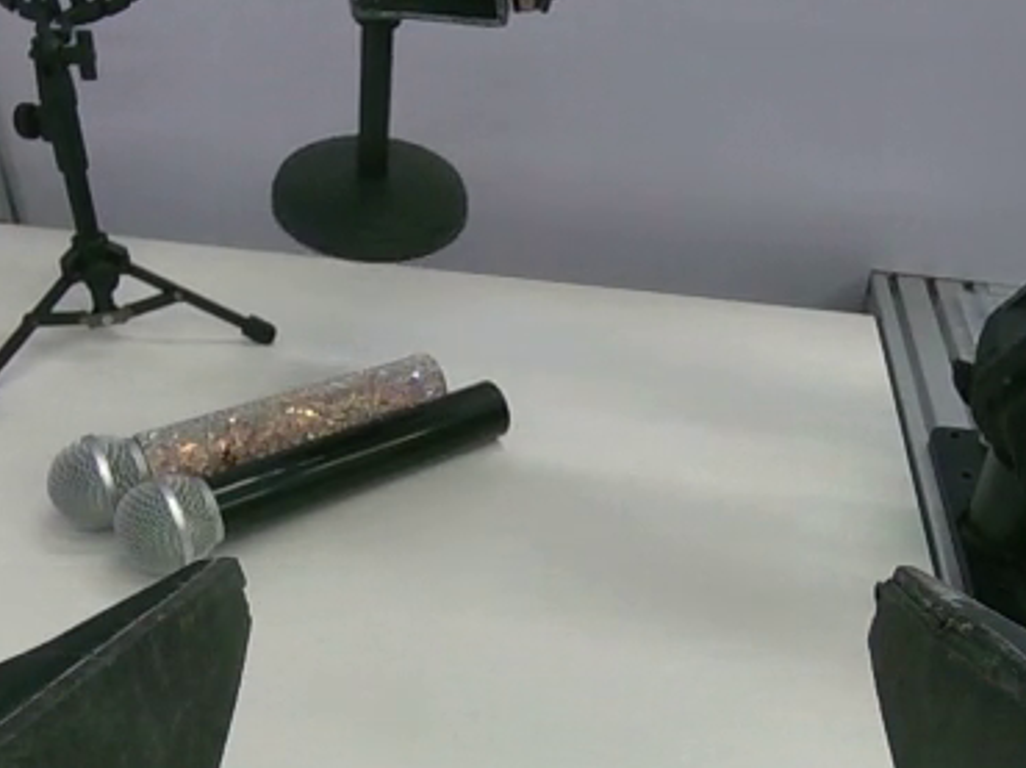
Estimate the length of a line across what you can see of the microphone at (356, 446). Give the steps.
Physical size: about 22.9 cm
Opposite edges: (120, 543), (497, 389)
Size in the image = sqrt((497 - 120)^2 + (543 - 389)^2) = 407 px
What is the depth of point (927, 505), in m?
0.635
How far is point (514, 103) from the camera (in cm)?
80.8
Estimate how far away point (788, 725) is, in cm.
50.8
